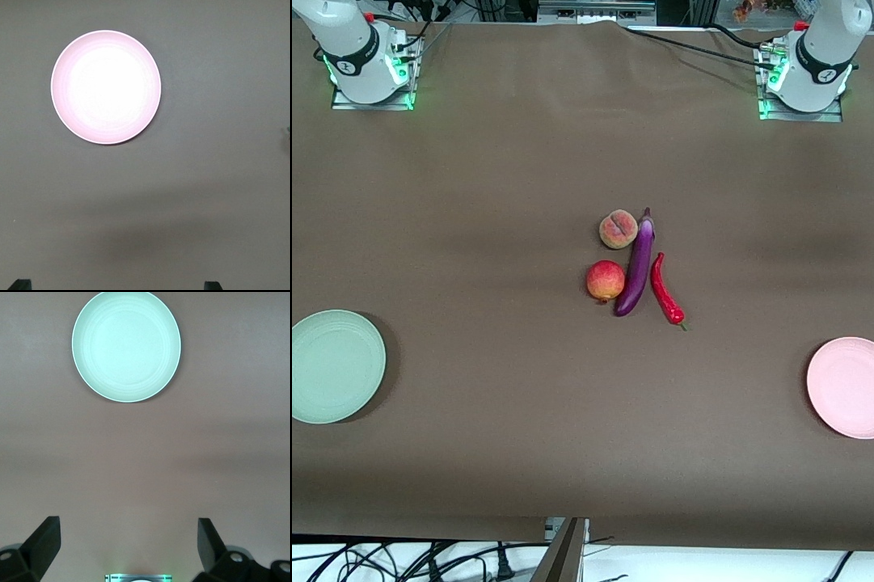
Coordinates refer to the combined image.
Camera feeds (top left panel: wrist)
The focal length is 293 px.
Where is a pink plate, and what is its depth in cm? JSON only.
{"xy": [106, 87], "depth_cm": 53.4}
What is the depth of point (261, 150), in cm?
55.1
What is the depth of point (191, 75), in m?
0.534
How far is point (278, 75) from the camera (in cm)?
52.9
